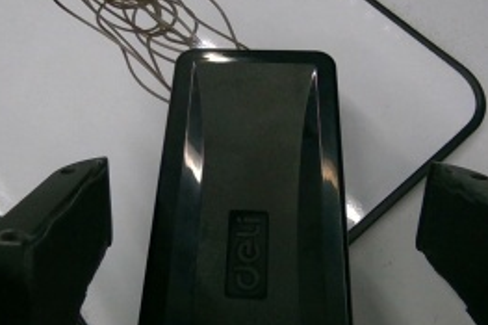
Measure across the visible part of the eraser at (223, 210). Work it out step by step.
Physical span: about 4.7 cm
Opposite edges: (156, 210), (342, 210)
Span in the image = 342 - 156 = 186 px
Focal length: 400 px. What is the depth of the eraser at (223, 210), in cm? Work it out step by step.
Distance = focal length * physical span / span in the image = 400 * 4.7 / 186 = 10.1 cm
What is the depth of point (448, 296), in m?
0.121
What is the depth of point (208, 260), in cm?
9.8
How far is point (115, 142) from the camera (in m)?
0.145
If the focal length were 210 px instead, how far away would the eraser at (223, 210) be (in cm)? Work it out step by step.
Distance = focal length * physical span / span in the image = 210 * 4.7 / 186 = 5.3 cm
